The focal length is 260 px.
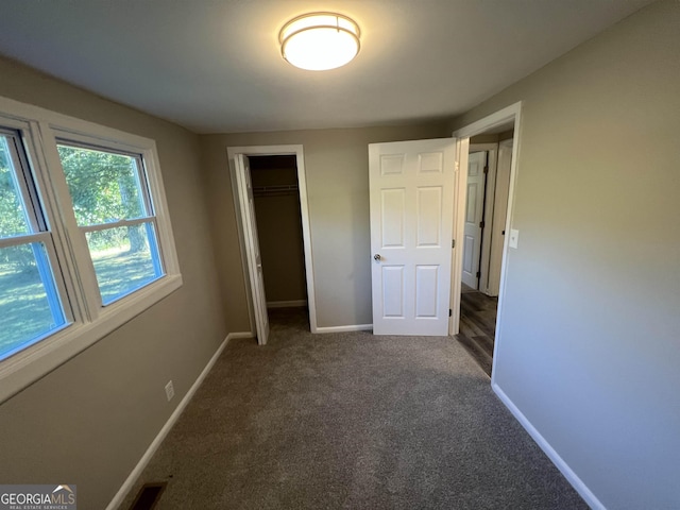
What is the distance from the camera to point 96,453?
127 cm

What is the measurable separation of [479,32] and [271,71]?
0.95m

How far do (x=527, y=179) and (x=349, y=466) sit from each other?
2028 millimetres

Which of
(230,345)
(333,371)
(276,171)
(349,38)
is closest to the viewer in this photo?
(349,38)

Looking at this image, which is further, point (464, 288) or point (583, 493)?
point (464, 288)

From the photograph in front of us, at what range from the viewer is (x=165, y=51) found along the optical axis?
1069 mm

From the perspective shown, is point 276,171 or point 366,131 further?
point 276,171

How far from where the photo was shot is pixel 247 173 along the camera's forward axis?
2562 millimetres

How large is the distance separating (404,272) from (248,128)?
6.82ft

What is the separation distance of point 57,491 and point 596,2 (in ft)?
9.41

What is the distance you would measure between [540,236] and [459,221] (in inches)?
42.6

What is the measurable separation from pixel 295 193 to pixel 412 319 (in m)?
2.25

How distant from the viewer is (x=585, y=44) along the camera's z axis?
115 cm

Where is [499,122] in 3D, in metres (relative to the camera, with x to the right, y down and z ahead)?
(1.12, -0.93, 1.79)

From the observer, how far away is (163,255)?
6.51ft

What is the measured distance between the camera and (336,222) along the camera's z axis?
278 cm

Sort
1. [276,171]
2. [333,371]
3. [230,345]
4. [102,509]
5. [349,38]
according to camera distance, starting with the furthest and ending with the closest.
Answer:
[276,171] > [230,345] > [333,371] > [102,509] > [349,38]

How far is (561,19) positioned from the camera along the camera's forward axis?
3.25 feet

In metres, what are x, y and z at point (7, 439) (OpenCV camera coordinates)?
(-1.23, 0.69, 0.95)

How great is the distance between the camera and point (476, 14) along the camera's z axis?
3.05 ft

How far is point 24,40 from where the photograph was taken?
93 centimetres

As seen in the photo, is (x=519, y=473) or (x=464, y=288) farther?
(x=464, y=288)

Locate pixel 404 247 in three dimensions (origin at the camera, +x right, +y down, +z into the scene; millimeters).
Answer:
(661, -82, 2623)
